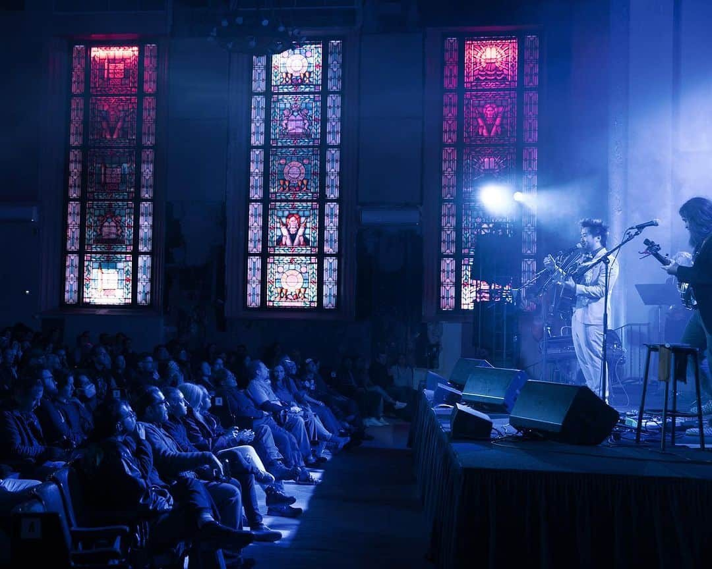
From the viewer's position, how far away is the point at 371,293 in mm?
10375

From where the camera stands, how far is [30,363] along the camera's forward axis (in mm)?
6055

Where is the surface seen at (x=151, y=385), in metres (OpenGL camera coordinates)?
(-1.29, -0.64, -4.56)

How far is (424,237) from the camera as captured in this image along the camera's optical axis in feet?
33.8

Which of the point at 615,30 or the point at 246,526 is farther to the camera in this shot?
the point at 615,30

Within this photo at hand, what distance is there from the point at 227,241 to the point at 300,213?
1.14m

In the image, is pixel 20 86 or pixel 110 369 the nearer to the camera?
pixel 110 369

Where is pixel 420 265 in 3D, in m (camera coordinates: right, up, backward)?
(0.91, 0.28, -10.30)

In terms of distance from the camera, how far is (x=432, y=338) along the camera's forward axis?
1023 centimetres

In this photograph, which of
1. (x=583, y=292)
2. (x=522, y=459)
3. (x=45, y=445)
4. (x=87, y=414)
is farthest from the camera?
(x=583, y=292)

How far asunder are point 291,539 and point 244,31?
240 inches

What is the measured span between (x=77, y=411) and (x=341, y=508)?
2.11 metres

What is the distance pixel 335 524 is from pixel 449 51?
7614 mm

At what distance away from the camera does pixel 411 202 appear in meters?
10.3

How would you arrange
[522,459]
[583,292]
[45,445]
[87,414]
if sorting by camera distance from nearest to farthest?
[522,459] < [45,445] < [87,414] < [583,292]

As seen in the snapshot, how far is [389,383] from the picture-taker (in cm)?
1006

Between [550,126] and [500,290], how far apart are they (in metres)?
2.81

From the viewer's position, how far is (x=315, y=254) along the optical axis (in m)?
10.6

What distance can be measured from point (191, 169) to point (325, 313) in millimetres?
2885

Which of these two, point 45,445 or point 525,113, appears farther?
point 525,113

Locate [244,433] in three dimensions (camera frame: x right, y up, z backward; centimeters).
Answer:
(-80, -107, -521)

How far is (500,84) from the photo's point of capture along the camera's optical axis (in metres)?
10.4

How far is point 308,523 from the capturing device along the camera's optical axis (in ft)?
16.4
